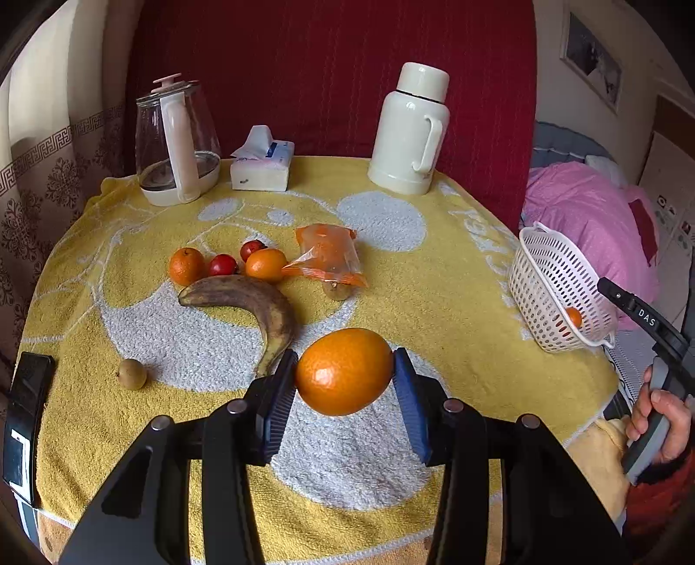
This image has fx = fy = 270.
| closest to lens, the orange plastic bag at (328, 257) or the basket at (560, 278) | the orange plastic bag |
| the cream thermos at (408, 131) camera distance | 0.38 m |
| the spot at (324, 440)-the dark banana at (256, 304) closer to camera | the spot at (324, 440) |
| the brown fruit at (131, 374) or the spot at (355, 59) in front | the brown fruit at (131, 374) |
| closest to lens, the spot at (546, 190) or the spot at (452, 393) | the spot at (452, 393) |
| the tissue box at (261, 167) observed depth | 0.37 m |
